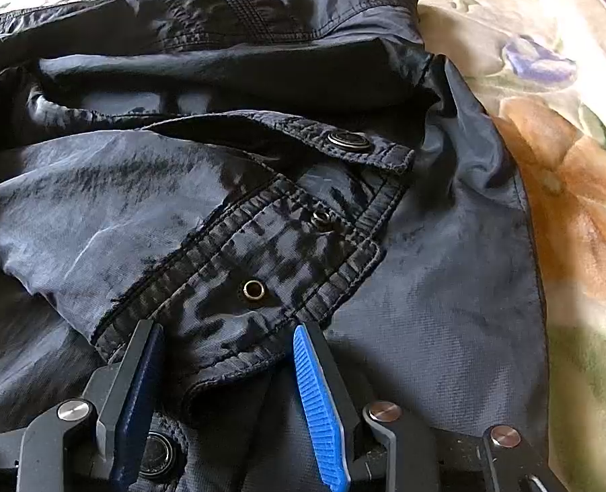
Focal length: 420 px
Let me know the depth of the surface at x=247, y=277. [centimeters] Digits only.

12.9

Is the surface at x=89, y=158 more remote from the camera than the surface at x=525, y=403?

Yes.

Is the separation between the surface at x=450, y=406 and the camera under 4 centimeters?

No.

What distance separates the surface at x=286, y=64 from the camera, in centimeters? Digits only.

17.5

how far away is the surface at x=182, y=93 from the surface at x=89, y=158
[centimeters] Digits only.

5.5

